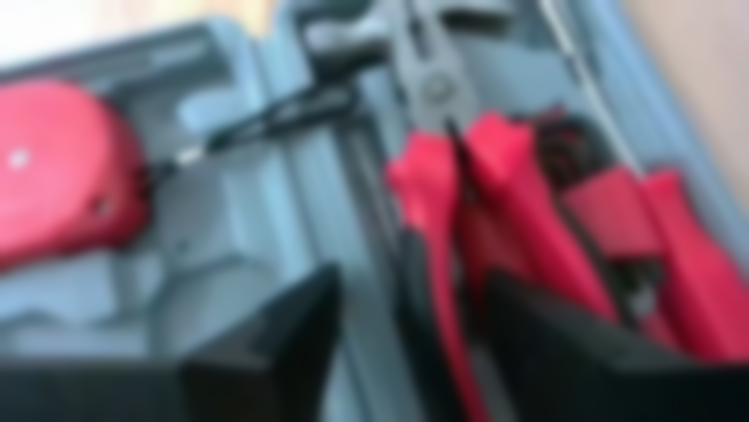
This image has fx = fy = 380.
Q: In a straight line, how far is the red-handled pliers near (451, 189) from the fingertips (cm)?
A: 3.1
